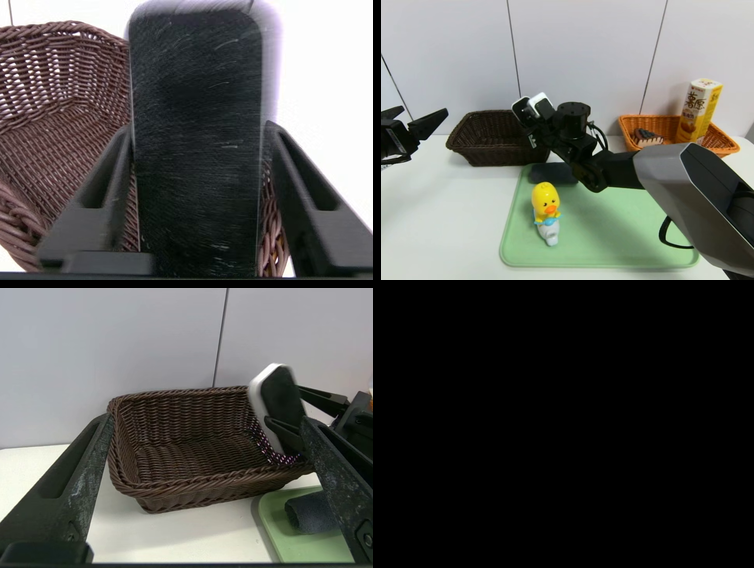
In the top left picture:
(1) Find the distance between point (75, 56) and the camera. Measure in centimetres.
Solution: 28.8 centimetres
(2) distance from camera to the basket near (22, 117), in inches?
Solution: 10.4 inches
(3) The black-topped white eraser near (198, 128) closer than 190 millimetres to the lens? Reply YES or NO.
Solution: YES
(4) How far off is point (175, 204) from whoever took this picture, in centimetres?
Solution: 9.9 centimetres
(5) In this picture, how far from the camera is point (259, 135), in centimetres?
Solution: 9.4 centimetres
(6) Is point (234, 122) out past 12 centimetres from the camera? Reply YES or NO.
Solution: NO
